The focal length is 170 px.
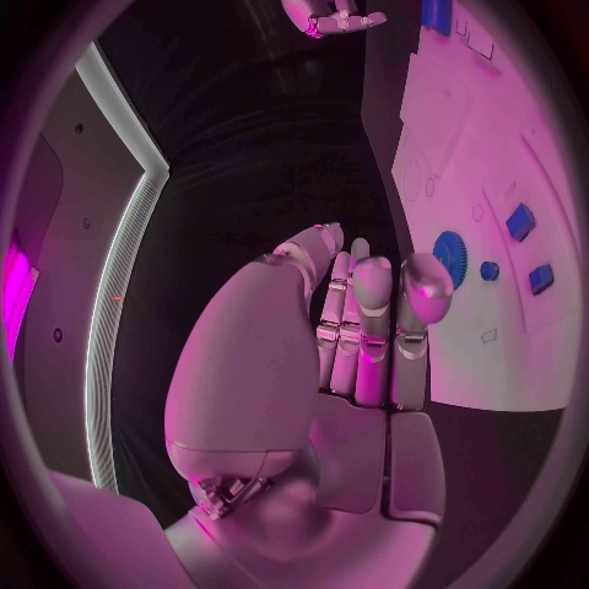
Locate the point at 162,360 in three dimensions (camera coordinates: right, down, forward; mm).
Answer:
(-712, 276, 686)

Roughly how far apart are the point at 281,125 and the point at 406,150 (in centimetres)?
103.8

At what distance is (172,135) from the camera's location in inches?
39.05

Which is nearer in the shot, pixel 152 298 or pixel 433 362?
pixel 433 362

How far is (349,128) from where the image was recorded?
819mm

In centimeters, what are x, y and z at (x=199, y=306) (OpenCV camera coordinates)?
(-47.1, 4.3, 72.3)

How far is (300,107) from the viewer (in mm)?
868

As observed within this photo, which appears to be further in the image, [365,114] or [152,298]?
[152,298]

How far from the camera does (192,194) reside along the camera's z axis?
95.2 cm

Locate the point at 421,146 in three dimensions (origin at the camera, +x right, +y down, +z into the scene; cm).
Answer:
(19.7, -18.9, 18.1)

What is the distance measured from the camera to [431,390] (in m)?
0.191

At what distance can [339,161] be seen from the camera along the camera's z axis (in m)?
0.775

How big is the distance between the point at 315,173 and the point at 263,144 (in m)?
0.443

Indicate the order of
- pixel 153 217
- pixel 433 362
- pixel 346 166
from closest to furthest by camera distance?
pixel 433 362 → pixel 346 166 → pixel 153 217

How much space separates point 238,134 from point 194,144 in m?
0.440

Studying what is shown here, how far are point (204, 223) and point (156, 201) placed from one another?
2.627 feet

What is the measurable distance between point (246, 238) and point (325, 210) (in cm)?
39.1

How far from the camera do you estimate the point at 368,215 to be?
26.88 inches

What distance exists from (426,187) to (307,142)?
0.892 m

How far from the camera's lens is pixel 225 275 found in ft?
2.415

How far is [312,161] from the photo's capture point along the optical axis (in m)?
0.805

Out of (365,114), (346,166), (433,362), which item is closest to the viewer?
(433,362)

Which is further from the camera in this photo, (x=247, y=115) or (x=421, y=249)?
(x=247, y=115)
